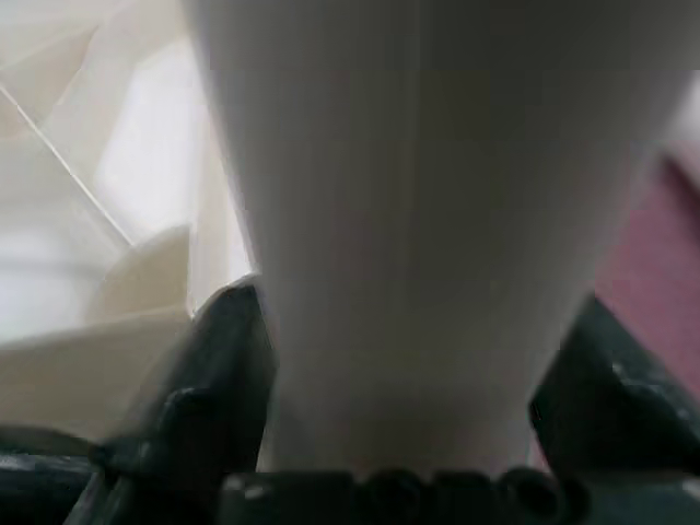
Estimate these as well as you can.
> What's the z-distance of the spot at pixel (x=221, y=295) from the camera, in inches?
3.1 in
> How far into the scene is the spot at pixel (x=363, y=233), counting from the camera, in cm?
6.2 cm
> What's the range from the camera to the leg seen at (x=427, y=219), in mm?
60 mm
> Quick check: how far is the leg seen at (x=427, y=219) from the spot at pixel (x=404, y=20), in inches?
0.9 in
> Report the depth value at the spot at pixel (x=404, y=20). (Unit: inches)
1.9 in
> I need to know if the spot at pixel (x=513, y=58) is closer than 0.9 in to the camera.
no
